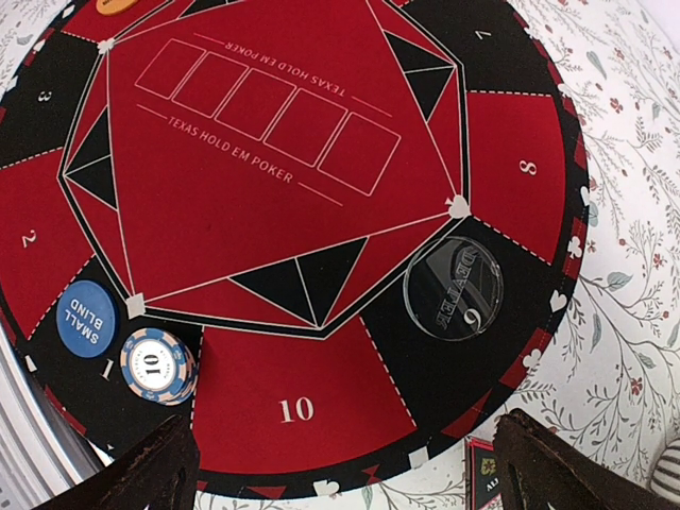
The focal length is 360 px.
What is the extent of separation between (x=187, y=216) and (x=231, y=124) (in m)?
0.063

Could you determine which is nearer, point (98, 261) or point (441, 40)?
point (98, 261)

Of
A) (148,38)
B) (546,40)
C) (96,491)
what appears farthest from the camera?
(546,40)

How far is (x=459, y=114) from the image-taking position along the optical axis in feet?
0.727

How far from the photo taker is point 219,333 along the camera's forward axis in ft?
0.626

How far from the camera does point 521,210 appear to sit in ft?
0.707

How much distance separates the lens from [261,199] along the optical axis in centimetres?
20.3

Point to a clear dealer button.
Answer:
(454, 289)

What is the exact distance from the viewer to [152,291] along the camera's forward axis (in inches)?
7.50

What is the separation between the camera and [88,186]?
195mm

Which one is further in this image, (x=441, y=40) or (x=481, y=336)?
(x=441, y=40)

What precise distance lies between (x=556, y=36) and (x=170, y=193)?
34.1cm

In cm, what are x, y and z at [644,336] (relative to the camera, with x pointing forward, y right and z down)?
(21.5, 24.3, 6.7)

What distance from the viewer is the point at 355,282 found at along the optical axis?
0.201m

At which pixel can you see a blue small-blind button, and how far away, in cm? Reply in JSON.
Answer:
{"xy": [87, 318], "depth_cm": 18.0}

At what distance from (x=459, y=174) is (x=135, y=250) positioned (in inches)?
8.03

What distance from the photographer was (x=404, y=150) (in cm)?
21.4

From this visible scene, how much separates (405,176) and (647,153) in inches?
9.70

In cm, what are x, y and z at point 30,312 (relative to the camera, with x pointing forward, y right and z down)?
(18.0, -21.2, 4.1)
